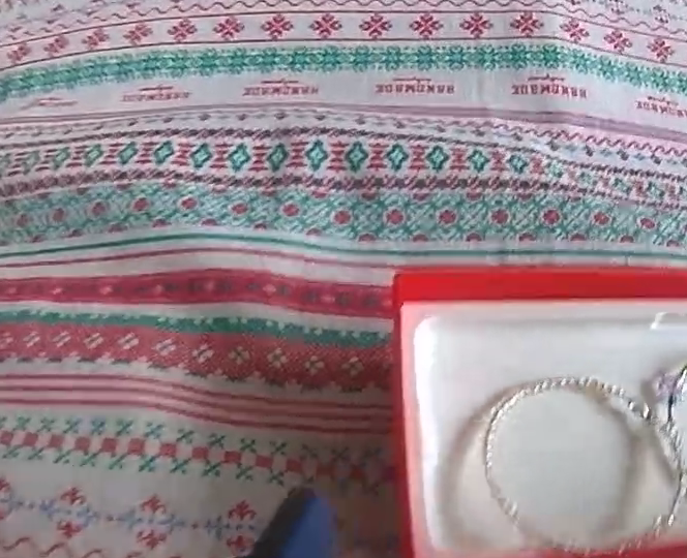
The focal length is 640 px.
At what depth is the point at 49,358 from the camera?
0.228m

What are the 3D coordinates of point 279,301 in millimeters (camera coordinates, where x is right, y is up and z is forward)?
(-25, -8, 245)

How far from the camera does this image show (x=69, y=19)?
36.1cm

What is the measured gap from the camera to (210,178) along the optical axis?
0.903 ft

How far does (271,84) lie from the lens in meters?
0.334

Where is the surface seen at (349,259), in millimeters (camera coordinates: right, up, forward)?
(2, 8, 258)

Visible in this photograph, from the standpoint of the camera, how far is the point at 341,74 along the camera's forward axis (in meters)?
0.334

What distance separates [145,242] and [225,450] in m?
0.095

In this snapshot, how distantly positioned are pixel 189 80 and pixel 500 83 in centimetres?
16.9

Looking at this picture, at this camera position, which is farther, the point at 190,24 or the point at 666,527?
the point at 190,24

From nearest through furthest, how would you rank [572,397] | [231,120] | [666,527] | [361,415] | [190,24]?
1. [666,527]
2. [572,397]
3. [361,415]
4. [231,120]
5. [190,24]

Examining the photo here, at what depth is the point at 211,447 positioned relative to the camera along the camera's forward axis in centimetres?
21.2

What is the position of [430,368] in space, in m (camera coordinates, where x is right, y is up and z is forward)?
(0.027, -0.028, 0.196)

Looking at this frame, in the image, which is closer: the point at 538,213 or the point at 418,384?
the point at 418,384

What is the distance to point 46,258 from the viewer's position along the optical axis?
0.264m

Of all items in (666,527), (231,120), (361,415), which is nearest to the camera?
(666,527)

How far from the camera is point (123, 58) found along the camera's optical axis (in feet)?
1.129

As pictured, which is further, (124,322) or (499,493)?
(124,322)

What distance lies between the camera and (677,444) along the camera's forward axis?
0.574ft

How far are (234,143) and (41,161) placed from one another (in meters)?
0.097

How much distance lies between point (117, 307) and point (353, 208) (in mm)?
106

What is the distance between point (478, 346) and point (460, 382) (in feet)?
0.045

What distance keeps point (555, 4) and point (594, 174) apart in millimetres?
127
